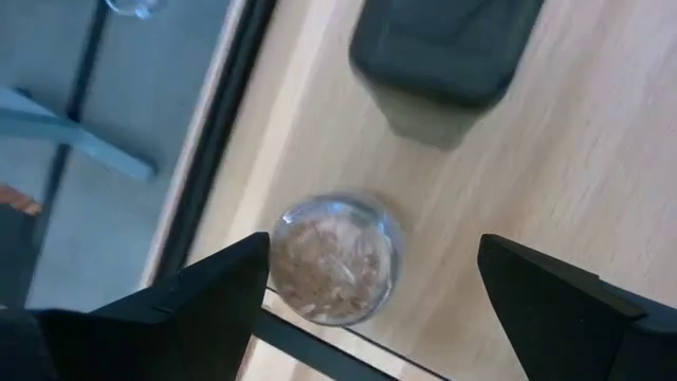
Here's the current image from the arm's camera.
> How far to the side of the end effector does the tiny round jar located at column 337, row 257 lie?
Just about 0.011 m left.
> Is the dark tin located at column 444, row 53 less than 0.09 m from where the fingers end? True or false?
true
